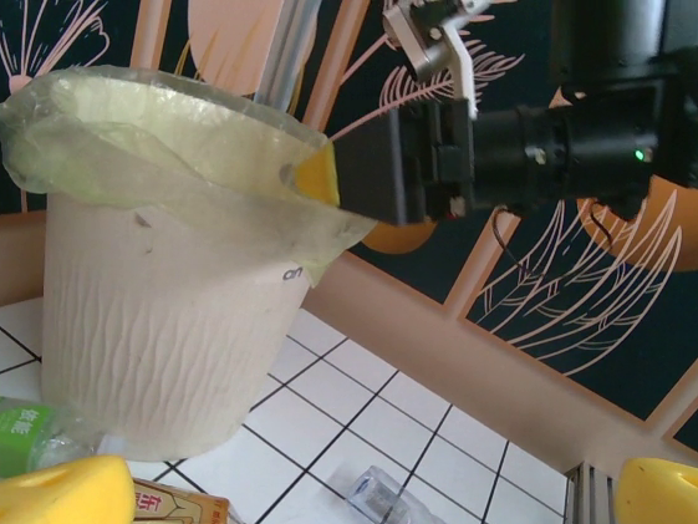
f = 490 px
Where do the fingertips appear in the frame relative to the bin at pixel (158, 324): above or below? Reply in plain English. The fingertips appear below the bin at pixel (158, 324) in the frame.
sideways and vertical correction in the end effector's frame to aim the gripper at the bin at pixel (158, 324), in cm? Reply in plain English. In the gripper's frame, pointing the fingers straight at the bin at pixel (158, 324) calls for a shift of 17.0 cm to the left and 11.8 cm down.
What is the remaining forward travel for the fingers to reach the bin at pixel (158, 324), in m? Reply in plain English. The remaining forward travel before the fingers are even with the bin at pixel (158, 324) is 0.273 m.
